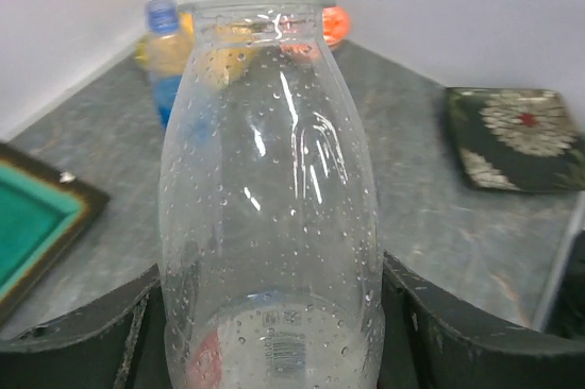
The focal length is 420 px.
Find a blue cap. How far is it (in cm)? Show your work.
Location: (163, 9)
Opposite edges: (147, 17), (178, 14)
Span in the image = √((178 − 147)² + (17 − 14)²) = 31 px
Actual span ≈ 3.0 cm
Distance from the camera = focal length × actual span ÷ span in the image = 420 × 3.0 ÷ 31 = 40.6 cm
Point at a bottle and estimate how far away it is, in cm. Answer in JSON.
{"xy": [271, 264], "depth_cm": 8.2}
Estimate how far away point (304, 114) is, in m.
0.082
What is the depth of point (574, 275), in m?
0.487
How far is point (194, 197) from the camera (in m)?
0.083
